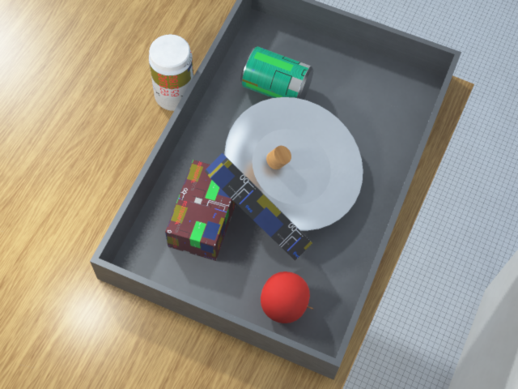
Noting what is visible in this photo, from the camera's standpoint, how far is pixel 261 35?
59.28 inches

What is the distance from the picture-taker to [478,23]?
8.373 ft

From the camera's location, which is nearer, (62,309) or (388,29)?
(62,309)

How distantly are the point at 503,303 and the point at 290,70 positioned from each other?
0.770 metres

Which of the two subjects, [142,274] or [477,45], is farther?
[477,45]

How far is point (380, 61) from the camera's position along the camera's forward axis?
4.879 ft

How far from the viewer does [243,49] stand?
149.0 centimetres

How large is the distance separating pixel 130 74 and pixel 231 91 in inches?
7.28

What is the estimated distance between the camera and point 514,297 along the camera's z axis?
167.9 cm

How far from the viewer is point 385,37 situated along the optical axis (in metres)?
1.447

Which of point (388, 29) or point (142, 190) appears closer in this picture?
point (142, 190)

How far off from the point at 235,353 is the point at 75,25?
684 millimetres

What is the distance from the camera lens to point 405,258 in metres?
2.193

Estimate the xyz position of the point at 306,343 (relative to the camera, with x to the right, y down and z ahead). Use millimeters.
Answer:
(72, 227, 1249)

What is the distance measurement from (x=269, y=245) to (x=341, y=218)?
129 mm

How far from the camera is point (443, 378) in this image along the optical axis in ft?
6.729

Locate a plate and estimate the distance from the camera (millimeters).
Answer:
[312, 164], 1356 millimeters

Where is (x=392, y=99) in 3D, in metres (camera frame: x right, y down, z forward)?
(0.237, -0.169, 1.451)

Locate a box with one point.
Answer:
(200, 215)
